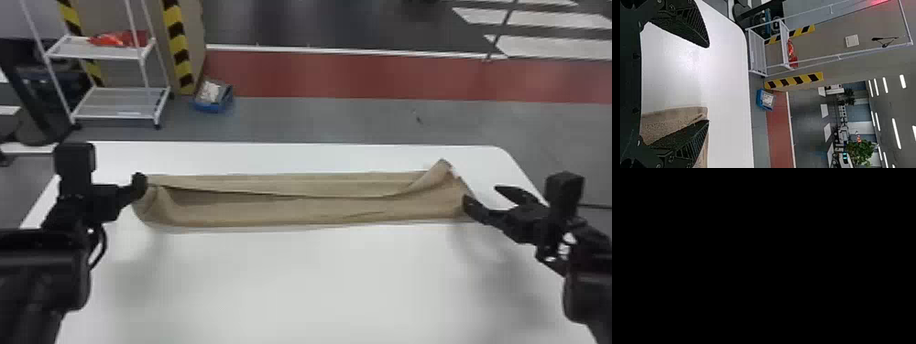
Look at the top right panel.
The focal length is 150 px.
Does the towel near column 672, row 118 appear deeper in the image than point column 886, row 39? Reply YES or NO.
NO

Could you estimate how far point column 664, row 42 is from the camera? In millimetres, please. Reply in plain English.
Point column 664, row 42 appears at a camera distance of 219 mm.

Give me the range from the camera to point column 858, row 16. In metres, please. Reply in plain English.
The estimated depth of point column 858, row 16 from the camera is 1.669 m.

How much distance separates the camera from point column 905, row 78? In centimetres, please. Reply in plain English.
The camera sees point column 905, row 78 at a depth of 463.8 cm.

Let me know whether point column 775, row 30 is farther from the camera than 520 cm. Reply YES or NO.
NO

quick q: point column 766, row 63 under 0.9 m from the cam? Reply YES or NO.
NO

